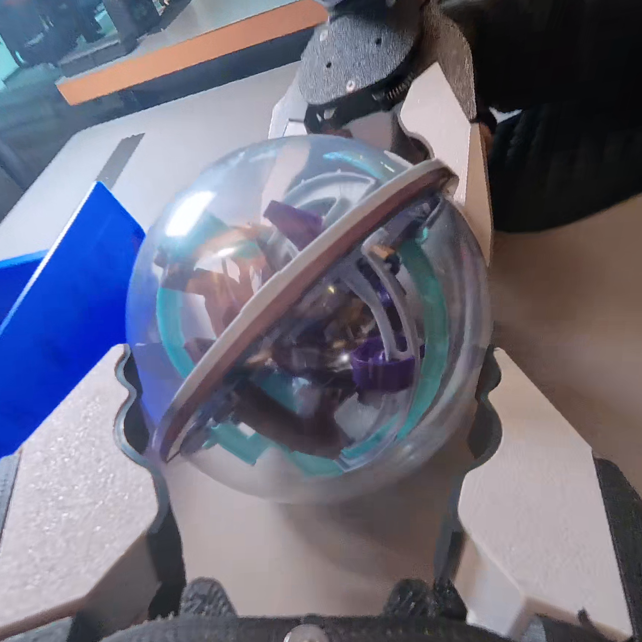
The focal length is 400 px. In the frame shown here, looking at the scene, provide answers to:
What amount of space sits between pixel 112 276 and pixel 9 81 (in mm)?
5848

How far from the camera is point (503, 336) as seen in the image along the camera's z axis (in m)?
0.254

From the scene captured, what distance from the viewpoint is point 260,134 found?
544 millimetres

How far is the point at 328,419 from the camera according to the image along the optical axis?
121mm

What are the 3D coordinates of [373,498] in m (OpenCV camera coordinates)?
(0.029, 0.098, 0.206)

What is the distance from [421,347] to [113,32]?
93.3 centimetres

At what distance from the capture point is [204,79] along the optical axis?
743 millimetres

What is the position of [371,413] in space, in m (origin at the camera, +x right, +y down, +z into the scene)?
(0.016, 0.030, 0.123)

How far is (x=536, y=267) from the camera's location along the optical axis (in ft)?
0.931

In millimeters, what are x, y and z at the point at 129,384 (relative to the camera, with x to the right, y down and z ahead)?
(-51, 18, 105)

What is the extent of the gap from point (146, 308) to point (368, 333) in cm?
7.5

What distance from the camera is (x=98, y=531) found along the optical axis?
6.3 centimetres

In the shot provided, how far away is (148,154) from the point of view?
0.607 meters

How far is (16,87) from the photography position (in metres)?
4.410

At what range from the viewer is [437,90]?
211 mm
